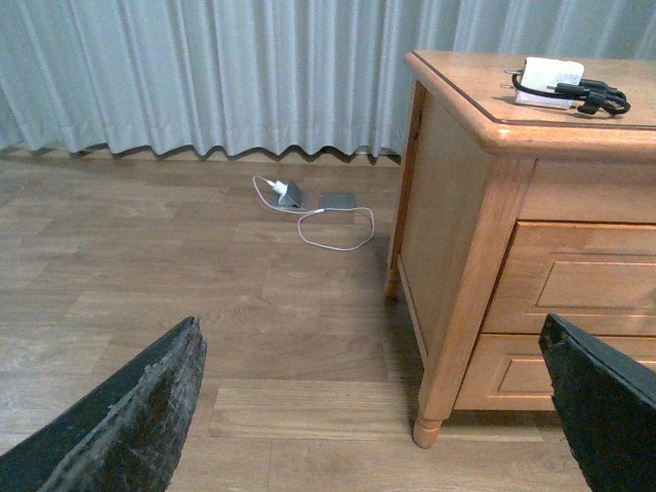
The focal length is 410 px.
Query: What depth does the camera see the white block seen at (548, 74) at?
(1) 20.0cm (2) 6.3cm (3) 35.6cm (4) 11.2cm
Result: 3
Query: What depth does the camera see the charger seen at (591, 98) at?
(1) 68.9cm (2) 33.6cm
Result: 2
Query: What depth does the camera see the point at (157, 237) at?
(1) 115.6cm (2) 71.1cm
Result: 1
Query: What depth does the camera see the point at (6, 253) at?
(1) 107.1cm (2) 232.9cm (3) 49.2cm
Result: 1
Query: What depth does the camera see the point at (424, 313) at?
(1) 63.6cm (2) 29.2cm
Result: 1
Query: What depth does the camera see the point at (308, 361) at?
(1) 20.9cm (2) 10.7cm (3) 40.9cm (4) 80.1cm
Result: 4
